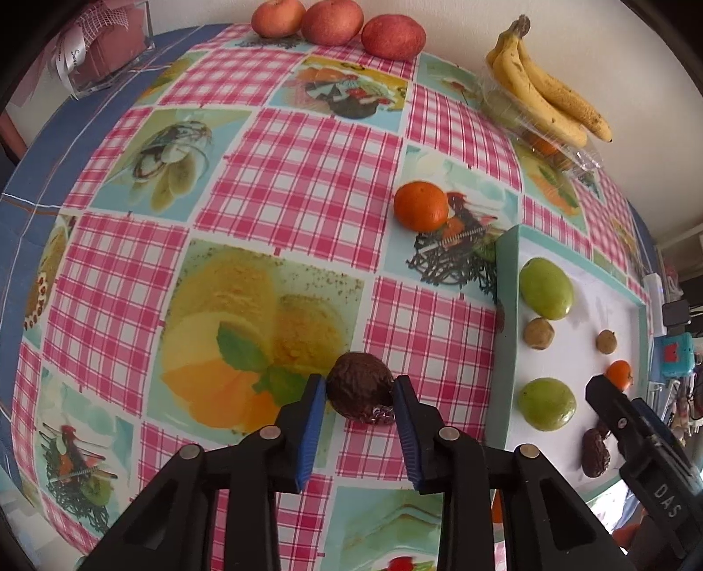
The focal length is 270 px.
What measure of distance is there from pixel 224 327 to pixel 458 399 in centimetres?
15.1

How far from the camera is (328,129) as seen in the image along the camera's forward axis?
0.192m

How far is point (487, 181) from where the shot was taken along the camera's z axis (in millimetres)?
208

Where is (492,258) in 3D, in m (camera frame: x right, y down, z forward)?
(0.110, -0.023, 0.191)

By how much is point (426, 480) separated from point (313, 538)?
0.400ft

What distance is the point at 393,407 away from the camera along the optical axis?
0.117m

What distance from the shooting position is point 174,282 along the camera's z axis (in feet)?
0.465

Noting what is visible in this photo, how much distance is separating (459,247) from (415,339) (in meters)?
0.079

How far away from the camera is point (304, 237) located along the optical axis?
0.165 metres

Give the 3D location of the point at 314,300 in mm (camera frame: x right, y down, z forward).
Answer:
(-21, 9, 156)

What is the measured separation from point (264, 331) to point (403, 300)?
0.281 feet

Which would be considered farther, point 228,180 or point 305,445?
point 228,180

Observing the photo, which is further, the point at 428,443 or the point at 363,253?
the point at 363,253

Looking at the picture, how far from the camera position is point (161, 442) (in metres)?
0.112

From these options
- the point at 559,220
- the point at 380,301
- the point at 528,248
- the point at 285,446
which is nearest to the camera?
the point at 285,446

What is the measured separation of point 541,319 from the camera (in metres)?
0.162

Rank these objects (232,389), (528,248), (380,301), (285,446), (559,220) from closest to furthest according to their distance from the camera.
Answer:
(285,446) → (232,389) → (380,301) → (528,248) → (559,220)

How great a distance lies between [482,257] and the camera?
0.189 meters

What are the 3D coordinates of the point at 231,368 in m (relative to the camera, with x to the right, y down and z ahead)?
(-0.067, 0.045, 0.136)

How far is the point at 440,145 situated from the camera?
208 mm

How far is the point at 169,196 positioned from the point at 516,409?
296 millimetres

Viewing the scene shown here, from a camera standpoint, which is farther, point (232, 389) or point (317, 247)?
point (317, 247)

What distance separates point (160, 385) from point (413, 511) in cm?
17.8
